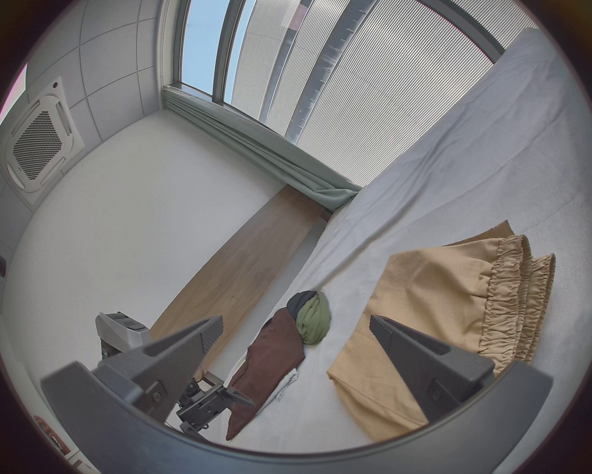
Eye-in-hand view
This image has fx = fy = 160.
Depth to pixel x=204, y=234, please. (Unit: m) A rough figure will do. Roughly 0.97 m
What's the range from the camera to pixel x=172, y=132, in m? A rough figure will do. Roughly 1.23 m
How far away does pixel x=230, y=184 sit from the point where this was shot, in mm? Roughly 1191 mm
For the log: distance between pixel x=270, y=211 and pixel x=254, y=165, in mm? Roughly 519 mm
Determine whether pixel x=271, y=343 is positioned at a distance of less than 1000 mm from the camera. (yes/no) Yes
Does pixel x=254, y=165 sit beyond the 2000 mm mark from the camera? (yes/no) No
